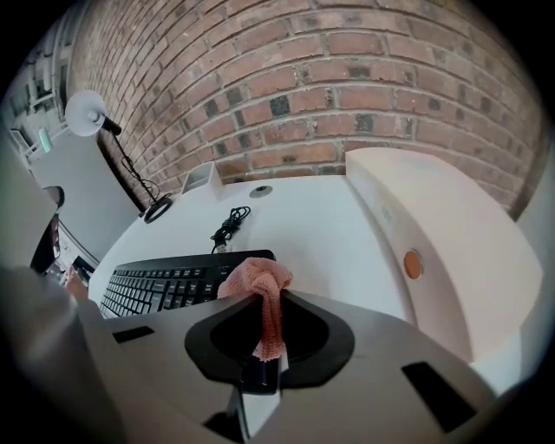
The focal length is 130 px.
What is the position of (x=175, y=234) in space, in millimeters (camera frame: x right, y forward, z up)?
(-238, 272, -22)

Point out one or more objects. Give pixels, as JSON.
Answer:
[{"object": "pink cloth", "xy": [254, 280]}]

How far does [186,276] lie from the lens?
0.481 ft

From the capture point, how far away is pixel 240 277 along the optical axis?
0.114m

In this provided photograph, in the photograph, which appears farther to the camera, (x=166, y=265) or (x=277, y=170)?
(x=277, y=170)

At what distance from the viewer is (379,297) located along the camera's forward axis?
9.7 centimetres

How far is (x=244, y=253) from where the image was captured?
15.3cm

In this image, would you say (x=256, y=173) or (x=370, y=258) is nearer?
(x=370, y=258)

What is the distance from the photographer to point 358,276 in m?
0.118

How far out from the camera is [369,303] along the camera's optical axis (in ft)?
0.316

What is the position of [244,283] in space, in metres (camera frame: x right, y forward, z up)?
(-0.027, 0.110, -0.051)

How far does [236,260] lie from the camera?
0.148 m

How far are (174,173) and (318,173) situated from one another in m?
0.562

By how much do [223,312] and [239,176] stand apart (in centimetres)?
39.1

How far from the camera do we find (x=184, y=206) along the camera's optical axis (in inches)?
15.05

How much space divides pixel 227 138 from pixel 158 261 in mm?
335

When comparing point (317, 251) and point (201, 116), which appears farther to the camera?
point (201, 116)

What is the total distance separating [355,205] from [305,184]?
12.4 centimetres
